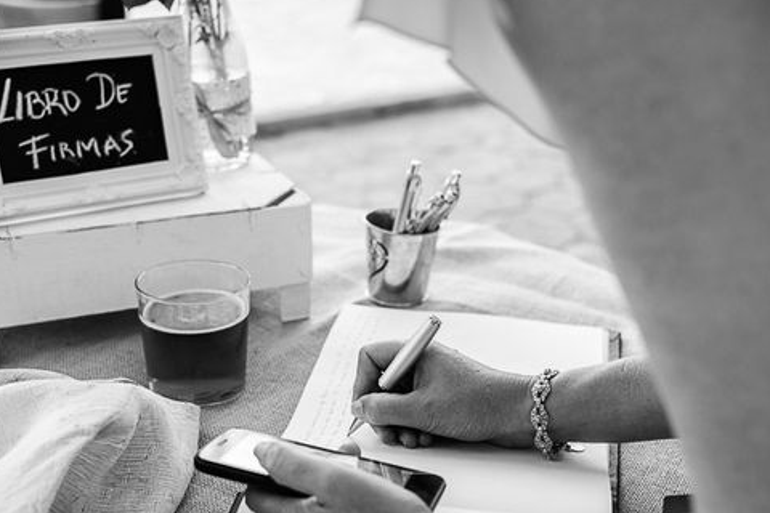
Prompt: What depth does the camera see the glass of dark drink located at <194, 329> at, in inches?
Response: 39.6 in

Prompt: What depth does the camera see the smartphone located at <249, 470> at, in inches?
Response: 33.8 in

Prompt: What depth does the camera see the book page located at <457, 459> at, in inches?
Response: 36.7 in

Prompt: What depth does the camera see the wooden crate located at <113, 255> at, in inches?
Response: 42.1 in

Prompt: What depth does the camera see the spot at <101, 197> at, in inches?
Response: 42.4 in

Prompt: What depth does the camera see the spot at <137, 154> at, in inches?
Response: 43.0 in

